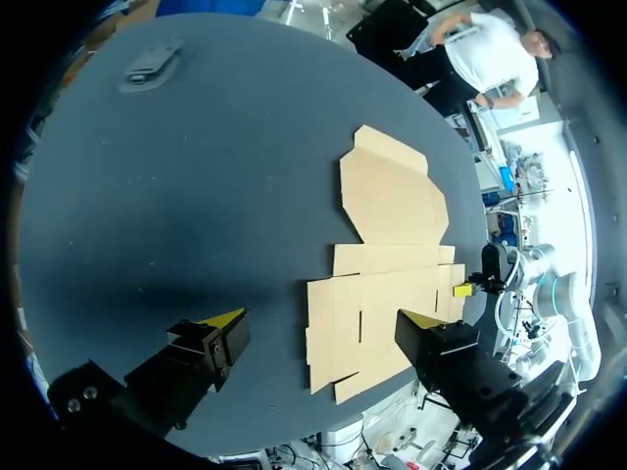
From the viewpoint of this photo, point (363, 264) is 10in away.
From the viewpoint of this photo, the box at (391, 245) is 11in away.
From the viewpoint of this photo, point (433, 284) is 14in away.
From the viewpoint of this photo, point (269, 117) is 8in away.
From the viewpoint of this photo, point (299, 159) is 9in away.
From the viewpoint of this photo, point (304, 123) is 9in away.
